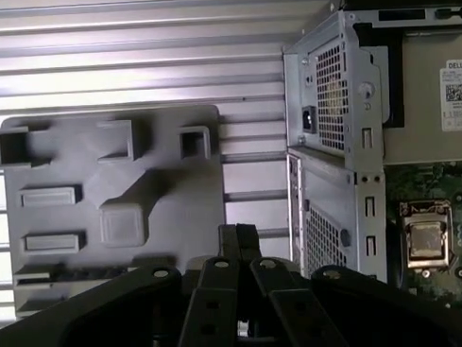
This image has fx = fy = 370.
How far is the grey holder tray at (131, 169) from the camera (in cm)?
37.0
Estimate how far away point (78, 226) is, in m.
0.370
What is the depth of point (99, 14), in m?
0.373
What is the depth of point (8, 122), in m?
0.372
